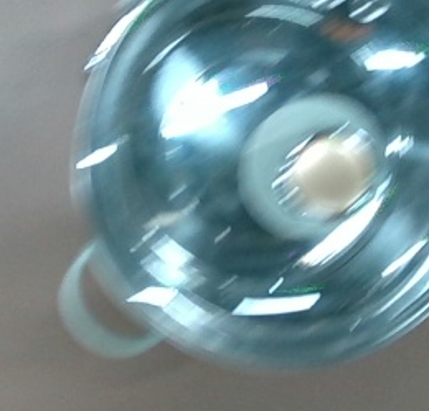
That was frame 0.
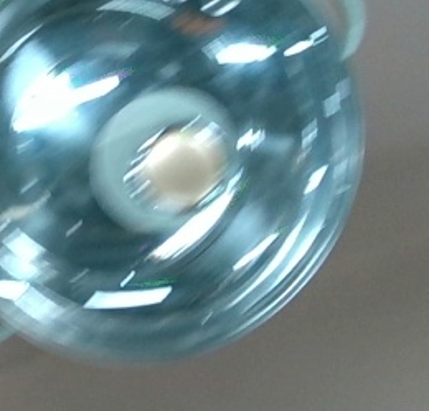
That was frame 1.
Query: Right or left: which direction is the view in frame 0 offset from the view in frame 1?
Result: left
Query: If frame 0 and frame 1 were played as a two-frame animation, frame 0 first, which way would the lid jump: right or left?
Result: left
